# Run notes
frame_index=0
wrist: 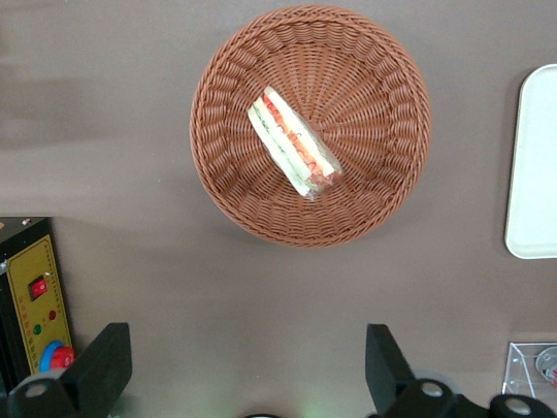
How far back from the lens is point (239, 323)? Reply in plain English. By my estimate, point (239, 323) is 633 mm from the camera.
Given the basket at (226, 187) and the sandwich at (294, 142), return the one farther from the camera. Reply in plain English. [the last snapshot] Out of the basket at (226, 187) and the sandwich at (294, 142), the one further from the camera is the basket.
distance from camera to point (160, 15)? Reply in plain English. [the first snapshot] The estimated depth of point (160, 15) from the camera is 502 mm.
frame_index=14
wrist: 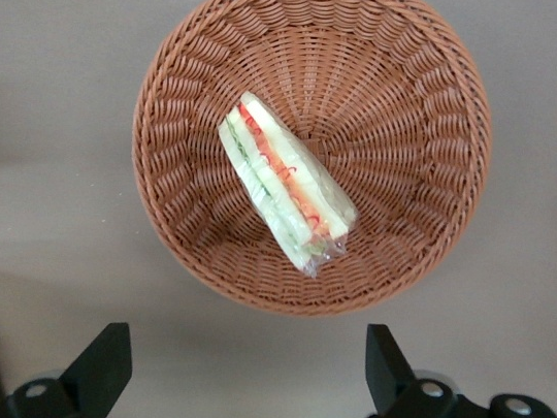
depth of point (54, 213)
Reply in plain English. Point (54, 213) appears at a camera distance of 413 mm.
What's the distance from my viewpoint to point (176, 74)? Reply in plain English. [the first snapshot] Relative to the camera, point (176, 74) sits at a depth of 523 mm.
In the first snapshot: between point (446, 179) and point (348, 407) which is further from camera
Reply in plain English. Measured from the camera, the farther of point (446, 179) and point (348, 407) is point (348, 407).
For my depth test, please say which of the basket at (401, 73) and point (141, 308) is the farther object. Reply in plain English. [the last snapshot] Out of the basket at (401, 73) and point (141, 308), the one further from the camera is point (141, 308).
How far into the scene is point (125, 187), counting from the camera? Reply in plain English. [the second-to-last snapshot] The distance from the camera to point (125, 187) is 574 mm.
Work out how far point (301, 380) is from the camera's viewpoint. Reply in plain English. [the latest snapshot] Seen from the camera, point (301, 380) lies at a depth of 475 mm.
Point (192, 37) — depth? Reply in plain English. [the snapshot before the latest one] The range from the camera to point (192, 37) is 509 mm.
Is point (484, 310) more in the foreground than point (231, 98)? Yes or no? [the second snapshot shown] No
